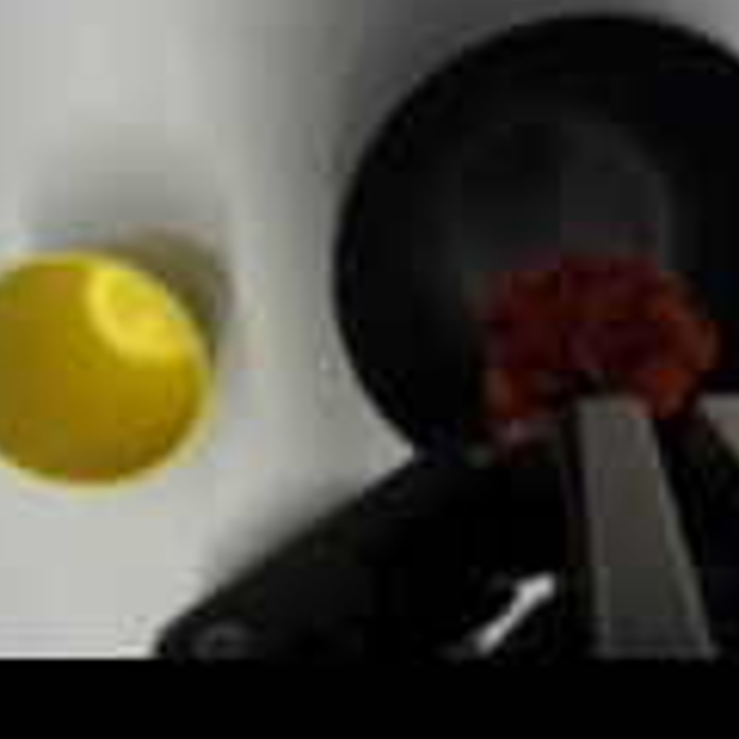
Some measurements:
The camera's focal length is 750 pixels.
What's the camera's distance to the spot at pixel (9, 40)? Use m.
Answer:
Somewhere near 0.285 m.
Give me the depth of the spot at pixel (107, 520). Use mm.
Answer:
Somewhere near 358 mm.
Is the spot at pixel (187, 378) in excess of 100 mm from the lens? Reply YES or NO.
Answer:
YES.
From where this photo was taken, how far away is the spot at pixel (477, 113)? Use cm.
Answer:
27.1 cm.
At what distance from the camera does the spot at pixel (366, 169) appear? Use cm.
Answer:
The spot at pixel (366, 169) sits about 23.6 cm away.
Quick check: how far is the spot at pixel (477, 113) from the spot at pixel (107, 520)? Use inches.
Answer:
Around 9.5 in, point to point.
